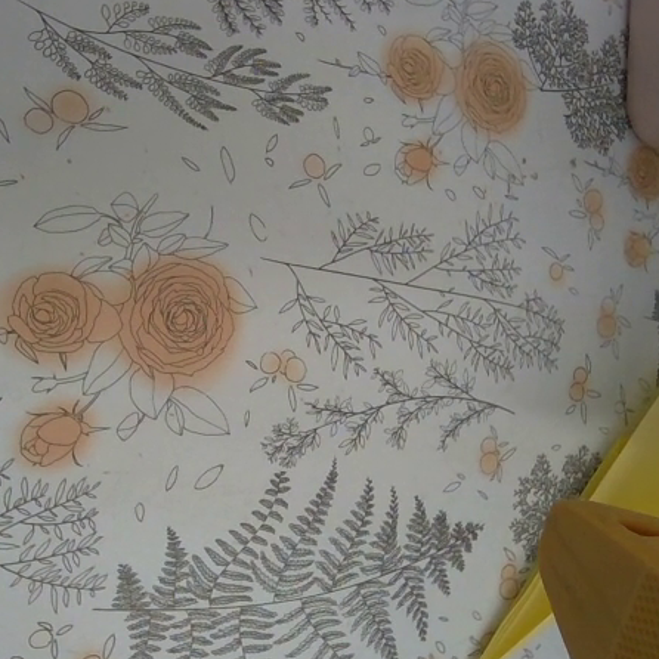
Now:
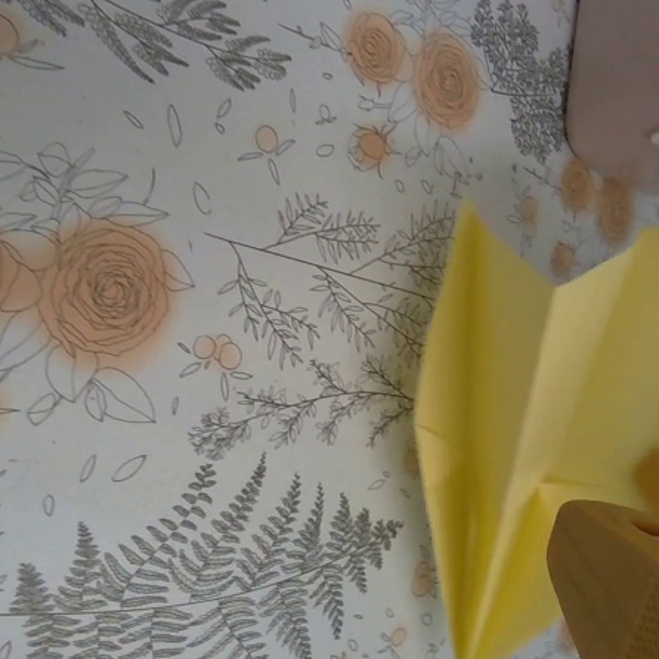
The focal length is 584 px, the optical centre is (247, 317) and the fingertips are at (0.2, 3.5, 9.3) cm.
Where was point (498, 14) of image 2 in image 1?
[541, 14]
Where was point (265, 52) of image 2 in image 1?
[306, 87]
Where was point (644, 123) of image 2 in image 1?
out of view
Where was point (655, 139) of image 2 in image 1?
out of view
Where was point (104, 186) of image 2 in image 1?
[169, 226]
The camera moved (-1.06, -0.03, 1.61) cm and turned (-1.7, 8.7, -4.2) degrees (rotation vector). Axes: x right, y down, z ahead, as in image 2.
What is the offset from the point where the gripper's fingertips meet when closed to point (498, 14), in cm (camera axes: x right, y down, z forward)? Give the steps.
In image 1: (541, 14)
Lens distortion: small
Corrected for the turn = (541, 14) rotated by (1.7, -8.7, 4.2) degrees = (461, 30)
Disparity in x = 461 - 498 = -37 px
Pixels from centre = 461 - 247 = 214 px
Depth = (focal length * move right - pixels from centre * move ahead) / disparity = (584 * (-1.06) - 214 * 1.61) / (-37) = (-619.04 - 344.54) / (-37) = -963.58 / (-37) = 26.0 cm
Right of the camera: about 11.4 cm
Down from the camera: about -13.7 cm
Offset = (right, down, depth) - fingertips = (11.4, -13.7, 26.0) - (0.2, 3.5, 9.3) = (11.2, -17.2, 16.7) cm
Would the fingertips close on that exact spot? no
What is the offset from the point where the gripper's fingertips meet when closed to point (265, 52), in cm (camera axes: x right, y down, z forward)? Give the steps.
In image 1: (306, 87)
Lens distortion: small
Corrected for the turn = (306, 87) rotated by (1.7, -8.7, 4.2) degrees = (235, 70)
Disparity in x = 235 - 265 = -30 px
Pixels from centre = 235 - 247 = -12 px
Depth = (focal length * move right - pixels from centre * move ahead) / disparity = (584 * (-1.06) - (-12) * 1.61) / (-30) = (-619.04 - (-19.32)) / (-30) = -599.72 / (-30) = 20.0 cm
Right of the camera = (x - centre x) * depth / focal length = (265 - 247) * 20.0 / 584 = 0.6 cm
Down from the camera = (y - centre y) * depth / focal length = (52 - 317) * 20.0 / 584 = -9.1 cm
Offset = (right, down, depth) - fingertips = (0.6, -9.1, 20.0) - (0.2, 3.5, 9.3) = (0.4, -12.6, 10.7) cm
Would the fingertips close on that exact spot? no
